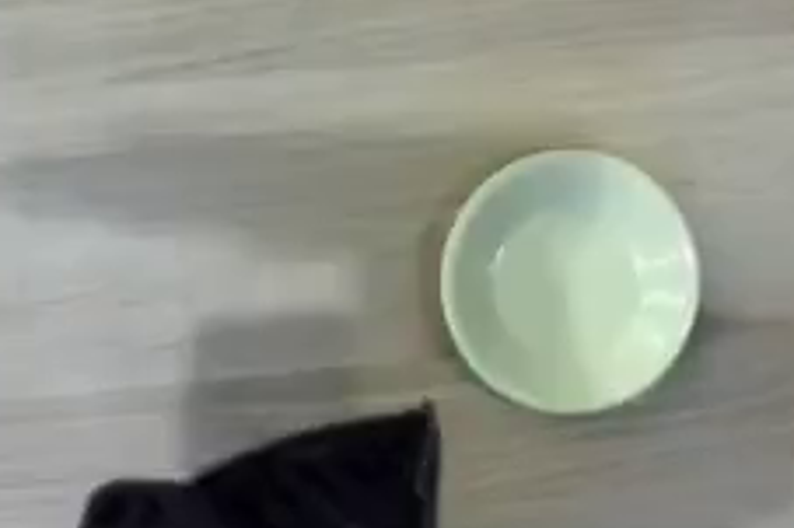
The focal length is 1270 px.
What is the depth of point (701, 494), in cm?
40.6
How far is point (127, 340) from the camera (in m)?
0.38
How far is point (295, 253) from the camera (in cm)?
38.7
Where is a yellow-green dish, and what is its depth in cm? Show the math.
Pixel: (568, 281)
Edge pixels: (438, 283), (701, 283)
Size in the image = 701 − 438 = 263 px
Real size ≈ 8.1 cm
Depth = focal length × real size / size in the image = 1270 × 8.1 / 263 = 39.1 cm
